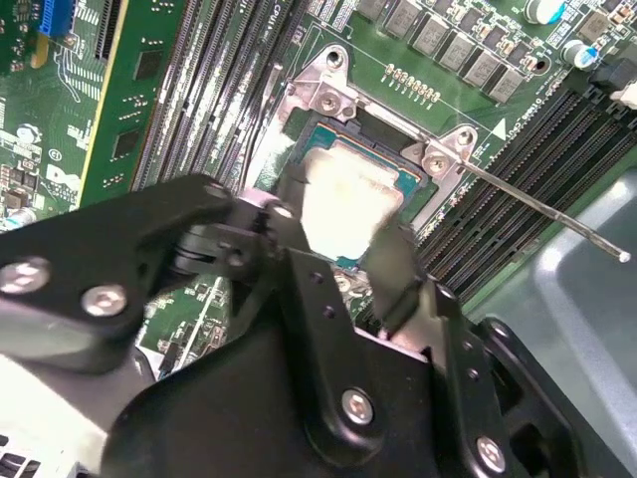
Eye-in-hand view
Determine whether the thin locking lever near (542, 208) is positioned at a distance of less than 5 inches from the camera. yep
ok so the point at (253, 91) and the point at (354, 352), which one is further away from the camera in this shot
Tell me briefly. The point at (253, 91), I'd say.
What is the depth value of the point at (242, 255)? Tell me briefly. 4.0 inches from the camera.
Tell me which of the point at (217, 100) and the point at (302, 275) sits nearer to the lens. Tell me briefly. The nearer one is the point at (302, 275).
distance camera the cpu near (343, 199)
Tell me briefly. Around 6.1 inches.
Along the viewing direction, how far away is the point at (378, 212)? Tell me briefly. It's about 6.2 inches away.
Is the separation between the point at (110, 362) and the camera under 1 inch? nope
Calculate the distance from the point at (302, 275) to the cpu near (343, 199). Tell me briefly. Around 3.0 inches.
